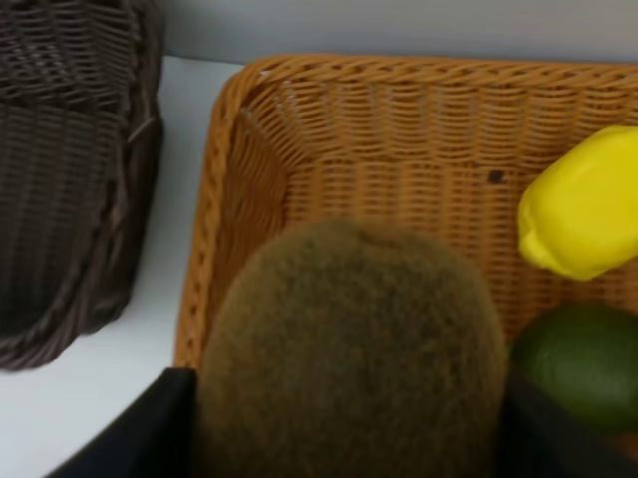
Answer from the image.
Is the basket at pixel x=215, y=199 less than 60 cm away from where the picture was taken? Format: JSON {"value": true}
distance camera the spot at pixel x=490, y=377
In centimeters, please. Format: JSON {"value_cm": 10}
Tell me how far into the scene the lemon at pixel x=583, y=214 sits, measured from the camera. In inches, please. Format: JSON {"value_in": 11}
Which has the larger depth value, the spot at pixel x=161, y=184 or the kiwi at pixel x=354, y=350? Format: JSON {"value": "spot at pixel x=161, y=184"}
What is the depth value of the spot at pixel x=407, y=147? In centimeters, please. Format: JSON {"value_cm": 35}
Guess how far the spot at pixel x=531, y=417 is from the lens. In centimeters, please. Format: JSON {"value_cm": 9}
